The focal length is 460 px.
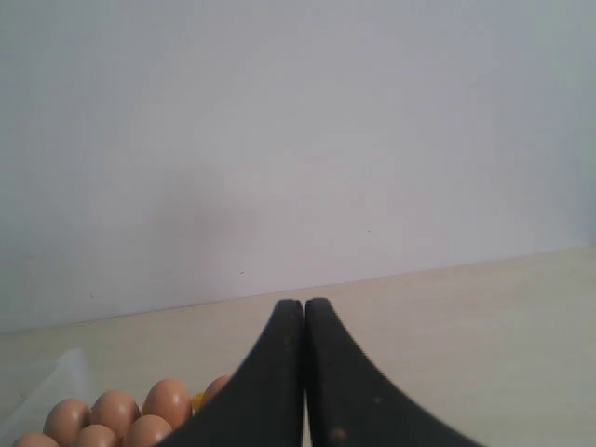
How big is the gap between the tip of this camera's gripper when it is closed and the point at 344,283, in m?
0.61

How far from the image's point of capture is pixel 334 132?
2.138ft

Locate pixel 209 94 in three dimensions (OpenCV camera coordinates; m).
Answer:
(-0.118, -0.153, 0.631)

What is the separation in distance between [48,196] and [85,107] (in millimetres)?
146

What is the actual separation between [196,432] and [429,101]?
63.6 centimetres

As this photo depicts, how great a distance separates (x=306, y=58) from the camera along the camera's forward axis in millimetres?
619

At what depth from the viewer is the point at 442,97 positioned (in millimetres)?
640

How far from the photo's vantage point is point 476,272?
0.69 metres

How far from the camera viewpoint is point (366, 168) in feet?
2.20

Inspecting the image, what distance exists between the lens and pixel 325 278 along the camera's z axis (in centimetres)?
72.5

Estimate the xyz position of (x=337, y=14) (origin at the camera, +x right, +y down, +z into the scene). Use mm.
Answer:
(54, -250, 603)

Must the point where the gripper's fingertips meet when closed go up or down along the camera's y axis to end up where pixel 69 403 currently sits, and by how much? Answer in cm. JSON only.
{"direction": "down", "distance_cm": 14.6}

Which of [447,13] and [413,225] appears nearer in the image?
[447,13]

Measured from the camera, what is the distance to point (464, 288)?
0.65m

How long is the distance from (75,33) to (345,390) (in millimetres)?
656

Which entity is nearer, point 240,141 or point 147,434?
point 147,434

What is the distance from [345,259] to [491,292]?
21.1cm

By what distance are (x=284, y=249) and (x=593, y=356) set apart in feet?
1.34

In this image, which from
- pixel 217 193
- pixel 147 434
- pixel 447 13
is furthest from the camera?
pixel 217 193

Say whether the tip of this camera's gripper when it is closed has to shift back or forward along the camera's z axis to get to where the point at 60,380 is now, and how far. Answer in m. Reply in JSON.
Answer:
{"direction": "forward", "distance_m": 0.359}

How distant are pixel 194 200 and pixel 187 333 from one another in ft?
0.62

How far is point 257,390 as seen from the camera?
0.251 ft

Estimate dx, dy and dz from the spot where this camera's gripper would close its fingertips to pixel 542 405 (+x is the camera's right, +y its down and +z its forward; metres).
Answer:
(0.222, 0.148, 0.301)

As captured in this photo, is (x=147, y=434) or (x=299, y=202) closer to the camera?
(x=147, y=434)

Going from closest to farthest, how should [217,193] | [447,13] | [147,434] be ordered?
[147,434] → [447,13] → [217,193]

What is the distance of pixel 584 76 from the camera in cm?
63.4

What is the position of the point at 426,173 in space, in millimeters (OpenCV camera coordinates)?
(191, -47, 674)
